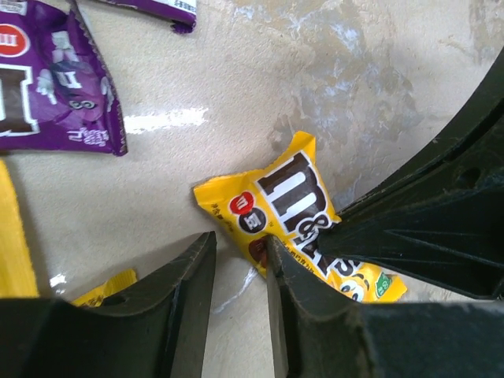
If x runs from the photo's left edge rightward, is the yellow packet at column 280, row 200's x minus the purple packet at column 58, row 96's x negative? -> no
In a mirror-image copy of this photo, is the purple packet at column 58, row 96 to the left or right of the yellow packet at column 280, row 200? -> right
